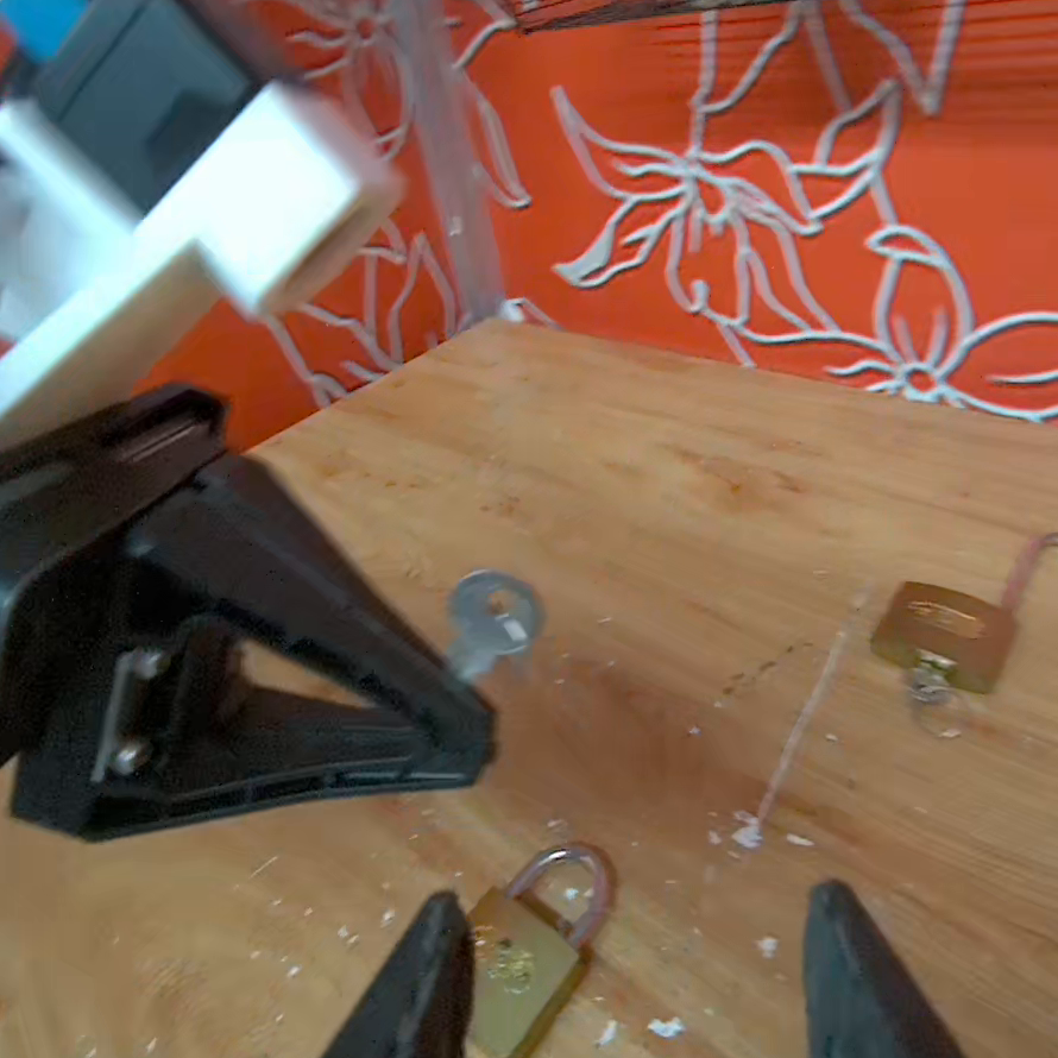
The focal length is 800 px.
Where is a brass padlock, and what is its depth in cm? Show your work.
Location: (527, 951)
Edges: (476, 908), (582, 979)
Span in pixels = √((582 − 476)² + (979 − 908)²) = 128 px
Actual span ≈ 4.8 cm
Distance from the camera = focal length × actual span / span in pixels = 800 × 4.8 / 128 = 30.0 cm
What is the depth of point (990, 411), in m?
0.603
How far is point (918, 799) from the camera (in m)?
0.334
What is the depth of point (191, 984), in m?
0.316
